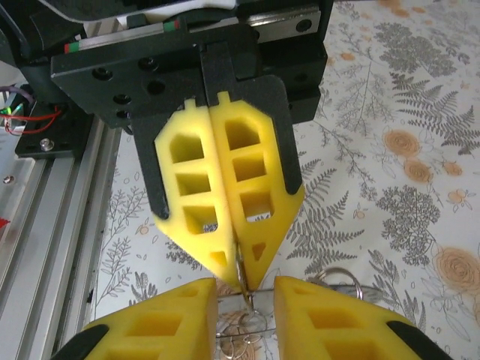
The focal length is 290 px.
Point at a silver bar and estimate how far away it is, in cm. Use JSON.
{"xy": [91, 234], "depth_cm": 27.5}
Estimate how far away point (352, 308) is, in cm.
6.9
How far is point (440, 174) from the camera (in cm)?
30.8
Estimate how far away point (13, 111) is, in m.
0.360
